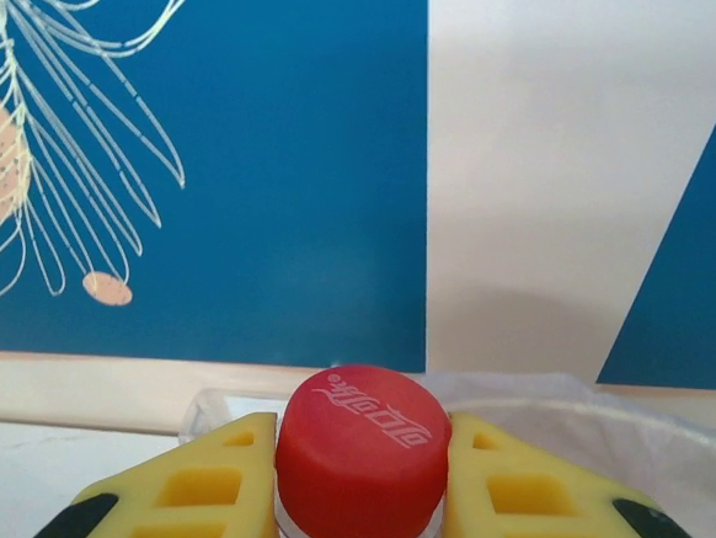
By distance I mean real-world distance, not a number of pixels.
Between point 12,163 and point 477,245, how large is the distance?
0.268 m

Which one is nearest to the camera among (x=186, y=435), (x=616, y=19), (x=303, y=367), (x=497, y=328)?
(x=616, y=19)

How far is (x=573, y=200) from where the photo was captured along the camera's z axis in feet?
0.800

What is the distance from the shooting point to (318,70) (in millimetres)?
213

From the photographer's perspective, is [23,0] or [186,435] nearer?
[23,0]

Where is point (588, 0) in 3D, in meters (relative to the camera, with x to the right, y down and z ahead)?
(0.087, -0.101, 0.181)

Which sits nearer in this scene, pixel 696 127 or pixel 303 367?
pixel 696 127

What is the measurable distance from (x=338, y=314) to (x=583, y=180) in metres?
0.174

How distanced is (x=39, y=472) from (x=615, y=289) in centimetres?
54.4

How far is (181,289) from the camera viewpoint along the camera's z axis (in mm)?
336

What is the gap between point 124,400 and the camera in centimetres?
46.7

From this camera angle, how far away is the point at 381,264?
29.3cm

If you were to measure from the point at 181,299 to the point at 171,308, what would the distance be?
0.015 meters

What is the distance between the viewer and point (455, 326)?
1.073 feet

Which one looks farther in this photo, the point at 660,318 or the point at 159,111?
the point at 660,318

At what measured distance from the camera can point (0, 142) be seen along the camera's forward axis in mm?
262

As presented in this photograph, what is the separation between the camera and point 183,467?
7.0 centimetres

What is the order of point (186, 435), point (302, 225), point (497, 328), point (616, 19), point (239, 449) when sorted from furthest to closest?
1. point (186, 435)
2. point (497, 328)
3. point (302, 225)
4. point (616, 19)
5. point (239, 449)

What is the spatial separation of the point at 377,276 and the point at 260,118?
0.118m

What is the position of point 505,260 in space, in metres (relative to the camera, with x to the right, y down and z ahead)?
(0.085, -0.005, 0.279)

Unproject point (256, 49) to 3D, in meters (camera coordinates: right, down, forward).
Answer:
(-0.044, -0.095, 0.209)

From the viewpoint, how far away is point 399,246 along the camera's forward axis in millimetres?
282

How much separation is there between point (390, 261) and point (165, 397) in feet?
0.938
